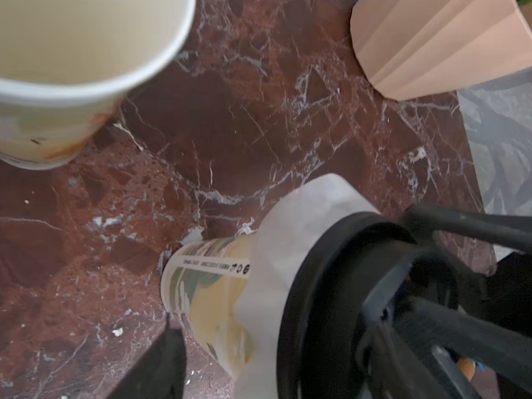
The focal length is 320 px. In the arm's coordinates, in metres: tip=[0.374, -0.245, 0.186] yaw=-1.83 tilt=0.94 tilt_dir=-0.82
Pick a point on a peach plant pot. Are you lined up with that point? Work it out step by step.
Peach plant pot: at (443, 32)
Where the gripper would land if lowered straight down: (134, 297)
Gap right in the image: about 0.249 m
Gap up in the image: about 0.239 m
Image right, in the arm's axes = (cos(yaw), sin(yaw)) = (cos(-1.83), sin(-1.83)) = (-0.256, -0.967)
Image up, in the arm's axes = (-sin(yaw), cos(yaw)) = (0.967, -0.256)
Move = gap right * image right + gap up * image up = 0.249 * (-0.256, -0.967) + 0.239 * (0.967, -0.256) = (0.167, -0.302) m
Target = tip + move = (0.374, -0.245) + (0.167, -0.302) = (0.541, -0.547) m
Length of the move = sqrt(0.167^2 + (-0.302)^2) = 0.345 m
Lined up (within 0.02 m)? 0.345 >= 0.02, so no
